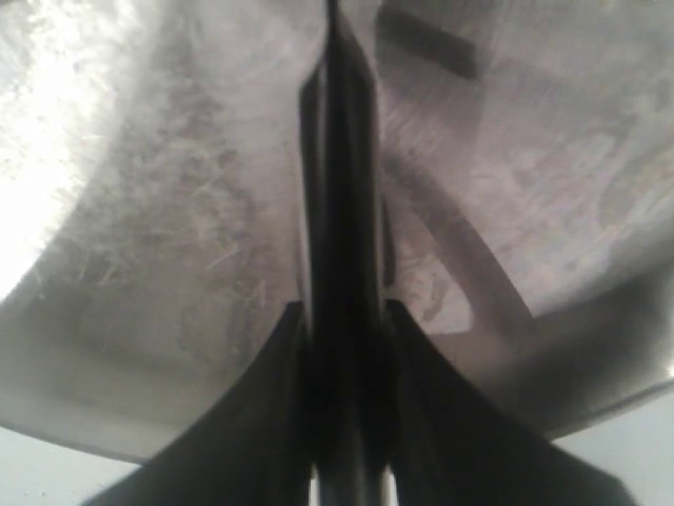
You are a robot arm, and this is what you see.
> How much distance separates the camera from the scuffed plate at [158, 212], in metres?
roughly 0.116 metres
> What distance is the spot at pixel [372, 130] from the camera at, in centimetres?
roughly 10.1 centimetres
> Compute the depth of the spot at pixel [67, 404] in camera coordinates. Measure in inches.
roughly 6.1 inches
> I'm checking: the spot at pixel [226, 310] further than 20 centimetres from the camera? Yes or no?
no
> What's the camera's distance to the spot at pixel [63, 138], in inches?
roughly 4.2 inches
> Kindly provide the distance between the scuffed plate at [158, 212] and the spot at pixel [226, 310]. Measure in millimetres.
roughly 31 millimetres
